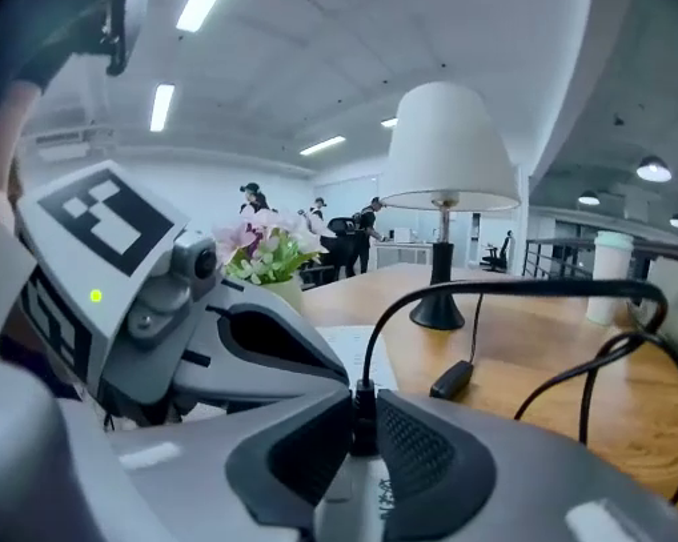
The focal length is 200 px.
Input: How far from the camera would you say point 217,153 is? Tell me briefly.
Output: Roughly 3932 millimetres from the viewpoint.
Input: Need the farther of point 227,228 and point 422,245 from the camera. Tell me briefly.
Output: It's point 422,245.
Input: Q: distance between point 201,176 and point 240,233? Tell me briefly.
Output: About 5209 millimetres.
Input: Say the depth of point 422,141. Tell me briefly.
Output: Roughly 214 millimetres from the viewpoint.
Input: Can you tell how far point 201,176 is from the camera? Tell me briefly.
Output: Point 201,176 sits about 3978 millimetres away.
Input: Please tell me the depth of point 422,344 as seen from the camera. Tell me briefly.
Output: Depth: 248 millimetres.
